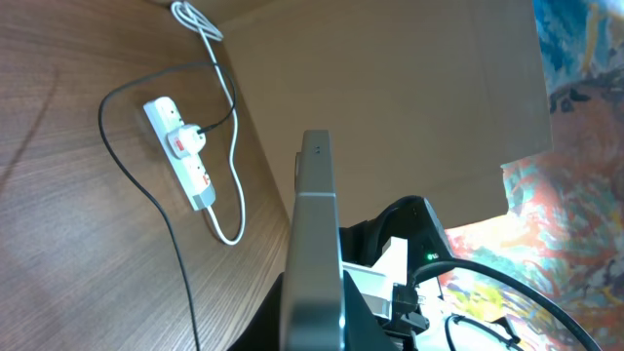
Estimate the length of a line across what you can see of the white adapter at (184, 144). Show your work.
True size ≈ 20.3 cm
Opposite edges: (161, 97), (213, 201)
Apparent size = √((213 − 161)² + (201 − 97)²) = 116 px
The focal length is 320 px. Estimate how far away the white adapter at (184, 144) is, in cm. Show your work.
Distance = focal length × true size ÷ apparent size = 320 × 20.3 ÷ 116 = 56.0 cm
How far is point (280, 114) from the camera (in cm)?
94.0
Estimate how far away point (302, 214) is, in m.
0.084
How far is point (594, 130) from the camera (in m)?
1.922
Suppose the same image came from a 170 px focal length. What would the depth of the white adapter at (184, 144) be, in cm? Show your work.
Distance = focal length × true size ÷ apparent size = 170 × 20.3 ÷ 116 = 29.8 cm
